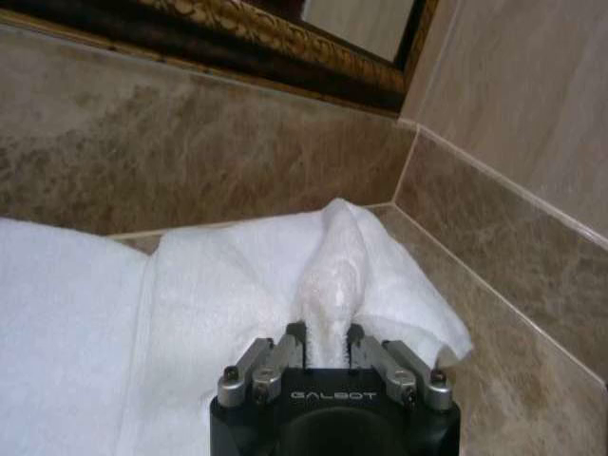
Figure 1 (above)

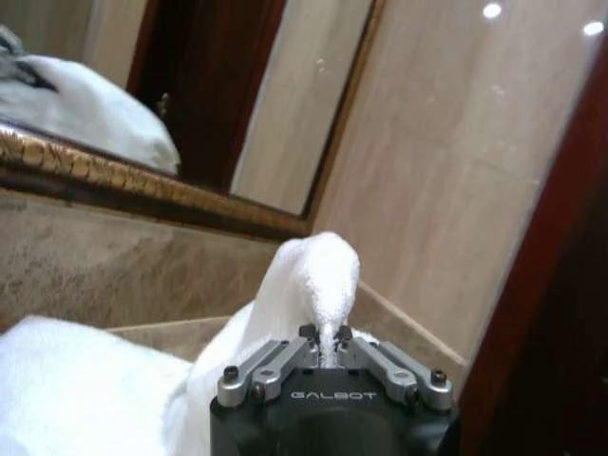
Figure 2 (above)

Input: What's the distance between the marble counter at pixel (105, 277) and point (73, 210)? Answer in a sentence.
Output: That's roughly 7.6 cm.
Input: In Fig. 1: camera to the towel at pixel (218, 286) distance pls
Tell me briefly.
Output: Roughly 21.3 cm from the viewpoint.
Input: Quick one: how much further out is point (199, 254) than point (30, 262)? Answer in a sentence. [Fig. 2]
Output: That's about 16.8 cm.
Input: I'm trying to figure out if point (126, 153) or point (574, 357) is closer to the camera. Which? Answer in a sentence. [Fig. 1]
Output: The nearer one is point (126, 153).
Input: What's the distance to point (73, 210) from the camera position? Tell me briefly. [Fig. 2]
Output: Estimated at 34.5 cm.
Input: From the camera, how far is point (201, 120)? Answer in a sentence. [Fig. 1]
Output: Point (201, 120) sits about 29.0 cm away.
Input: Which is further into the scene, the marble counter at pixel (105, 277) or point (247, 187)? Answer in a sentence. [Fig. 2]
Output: Point (247, 187) is farther.
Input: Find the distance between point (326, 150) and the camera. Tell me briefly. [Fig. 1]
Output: Estimated at 41.1 cm.
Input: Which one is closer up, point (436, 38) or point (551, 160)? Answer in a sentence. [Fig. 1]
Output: Point (551, 160) is nearer the lens.
